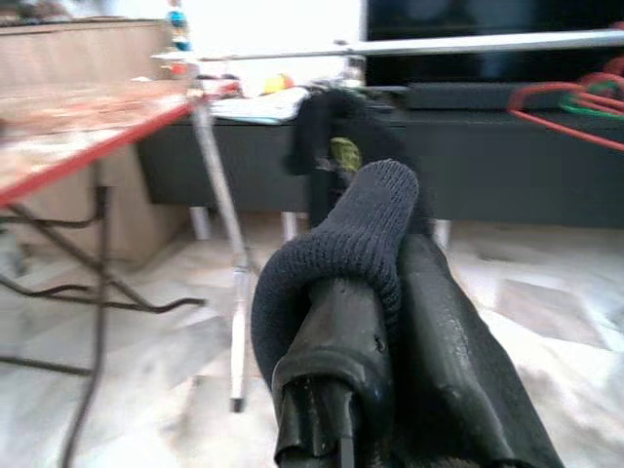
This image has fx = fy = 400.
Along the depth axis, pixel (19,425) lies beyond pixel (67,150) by 15.3 in.
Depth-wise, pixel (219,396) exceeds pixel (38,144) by 16.6 in.
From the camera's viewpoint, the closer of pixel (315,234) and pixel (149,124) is pixel (315,234).
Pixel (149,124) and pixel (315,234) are 29.6 in apart.
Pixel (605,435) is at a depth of 34.8 in.
